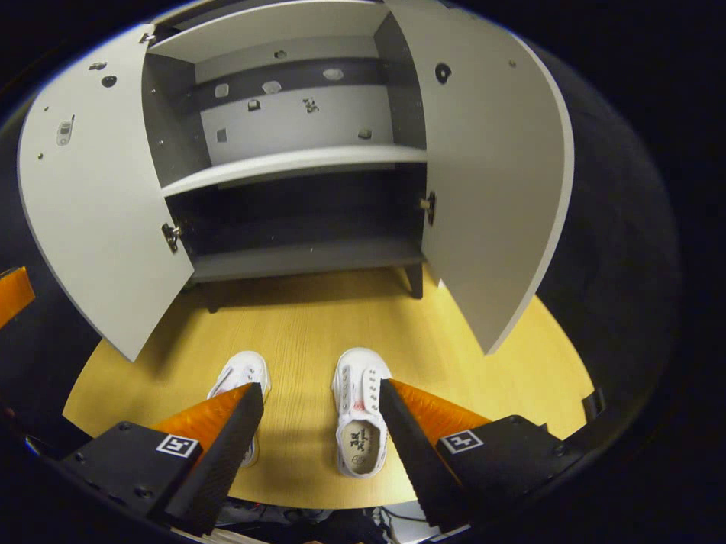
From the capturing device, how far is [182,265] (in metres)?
0.361

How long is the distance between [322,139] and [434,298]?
0.506m

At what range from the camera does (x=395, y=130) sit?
0.506m

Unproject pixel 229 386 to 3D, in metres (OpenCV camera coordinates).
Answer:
(-0.178, 0.183, 0.266)

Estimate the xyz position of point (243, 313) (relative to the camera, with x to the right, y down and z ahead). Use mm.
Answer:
(-257, 103, 479)

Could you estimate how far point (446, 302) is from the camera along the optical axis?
0.517 metres

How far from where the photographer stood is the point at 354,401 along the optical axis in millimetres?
264

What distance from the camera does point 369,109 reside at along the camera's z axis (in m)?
0.478

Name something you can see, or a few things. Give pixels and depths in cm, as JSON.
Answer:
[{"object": "tall white shoe cabinet", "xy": [292, 162], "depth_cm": 30.4}, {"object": "pale wooden floor", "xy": [315, 325], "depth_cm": 46.0}]

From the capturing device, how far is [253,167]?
297 mm

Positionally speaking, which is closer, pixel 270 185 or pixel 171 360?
pixel 171 360

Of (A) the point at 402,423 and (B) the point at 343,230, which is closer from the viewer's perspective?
(A) the point at 402,423

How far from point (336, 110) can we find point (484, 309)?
569mm

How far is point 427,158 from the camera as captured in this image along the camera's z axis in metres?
0.336

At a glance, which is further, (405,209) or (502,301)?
(405,209)

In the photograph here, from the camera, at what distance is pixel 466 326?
1.503 feet

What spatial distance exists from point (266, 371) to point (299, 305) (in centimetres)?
19.8

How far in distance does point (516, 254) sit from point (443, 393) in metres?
0.273
